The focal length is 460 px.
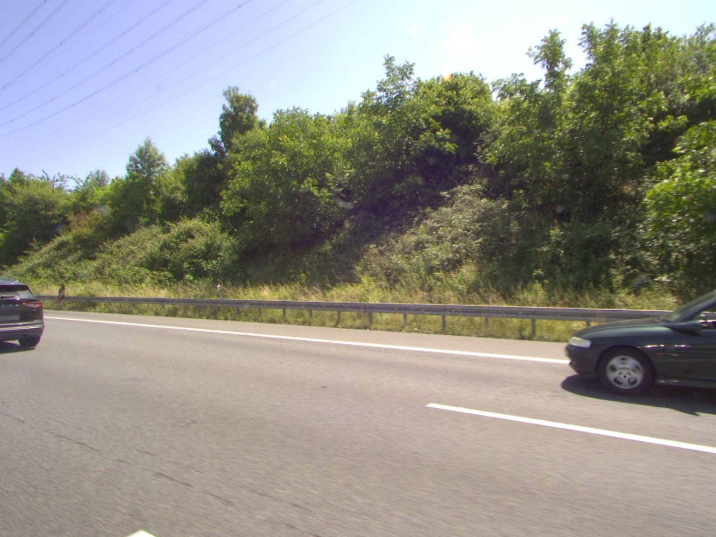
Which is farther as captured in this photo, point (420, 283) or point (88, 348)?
point (420, 283)

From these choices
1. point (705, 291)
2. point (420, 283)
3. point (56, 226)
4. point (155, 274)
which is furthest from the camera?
point (56, 226)

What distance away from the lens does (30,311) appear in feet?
34.8

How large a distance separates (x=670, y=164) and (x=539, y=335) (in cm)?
923

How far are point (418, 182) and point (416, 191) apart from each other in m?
1.96

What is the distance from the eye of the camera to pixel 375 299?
638 inches

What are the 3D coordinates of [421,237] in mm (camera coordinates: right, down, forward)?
(2705, -1272, 19350)

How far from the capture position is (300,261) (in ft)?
77.7

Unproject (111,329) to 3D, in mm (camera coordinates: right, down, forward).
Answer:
(-7689, 1856, 14875)

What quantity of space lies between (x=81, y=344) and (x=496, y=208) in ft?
51.2

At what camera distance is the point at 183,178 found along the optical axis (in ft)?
135

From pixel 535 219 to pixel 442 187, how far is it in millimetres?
6517

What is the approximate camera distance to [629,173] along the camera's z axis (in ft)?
52.9

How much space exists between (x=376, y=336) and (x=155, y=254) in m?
21.9

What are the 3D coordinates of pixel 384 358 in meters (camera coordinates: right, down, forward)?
(0.52, 1.69, 8.85)

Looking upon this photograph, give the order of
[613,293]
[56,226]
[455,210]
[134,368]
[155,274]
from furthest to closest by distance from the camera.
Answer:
[56,226] → [155,274] → [455,210] → [613,293] → [134,368]

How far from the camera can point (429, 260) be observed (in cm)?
1806

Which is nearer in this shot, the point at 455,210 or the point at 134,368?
the point at 134,368

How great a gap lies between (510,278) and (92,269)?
104 feet

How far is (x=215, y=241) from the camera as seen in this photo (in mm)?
27102

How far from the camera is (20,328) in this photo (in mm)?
10381

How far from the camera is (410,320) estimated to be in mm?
14294

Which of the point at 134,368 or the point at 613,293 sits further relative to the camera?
the point at 613,293
